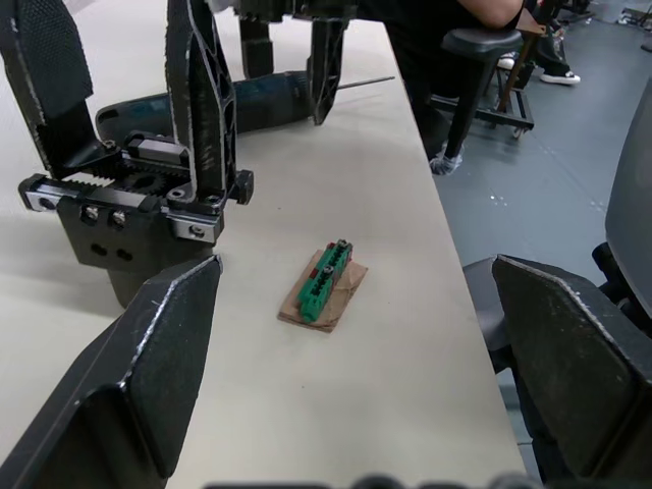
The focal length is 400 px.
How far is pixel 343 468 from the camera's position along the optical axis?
146mm

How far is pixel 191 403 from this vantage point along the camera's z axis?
0.079 m

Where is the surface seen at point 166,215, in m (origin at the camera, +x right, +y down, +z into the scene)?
(-0.059, -0.010, 0.148)

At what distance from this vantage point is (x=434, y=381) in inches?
6.98

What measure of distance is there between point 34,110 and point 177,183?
53 millimetres

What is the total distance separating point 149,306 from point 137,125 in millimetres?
225

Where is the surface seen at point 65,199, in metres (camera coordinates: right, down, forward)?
(-0.092, -0.015, 0.141)

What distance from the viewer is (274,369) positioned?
17.3cm

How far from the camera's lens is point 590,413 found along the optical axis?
65 mm

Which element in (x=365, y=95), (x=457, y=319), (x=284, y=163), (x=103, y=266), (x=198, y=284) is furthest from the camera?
(x=365, y=95)

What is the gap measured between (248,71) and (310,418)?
11.63 inches

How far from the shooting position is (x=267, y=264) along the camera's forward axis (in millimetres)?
218

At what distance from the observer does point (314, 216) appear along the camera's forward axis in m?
0.252

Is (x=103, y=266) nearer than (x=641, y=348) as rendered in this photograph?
No

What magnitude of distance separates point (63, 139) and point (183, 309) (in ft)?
0.374

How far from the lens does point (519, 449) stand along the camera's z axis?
6.32 inches

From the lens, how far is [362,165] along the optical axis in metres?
0.302

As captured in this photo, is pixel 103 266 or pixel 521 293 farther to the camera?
pixel 103 266

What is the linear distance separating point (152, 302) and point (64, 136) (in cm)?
11.5

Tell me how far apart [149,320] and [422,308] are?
0.540 feet

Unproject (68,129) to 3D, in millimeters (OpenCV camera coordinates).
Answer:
(-96, -42, 149)

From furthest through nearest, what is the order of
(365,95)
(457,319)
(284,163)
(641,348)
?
(365,95), (284,163), (457,319), (641,348)

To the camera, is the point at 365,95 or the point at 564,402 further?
the point at 365,95
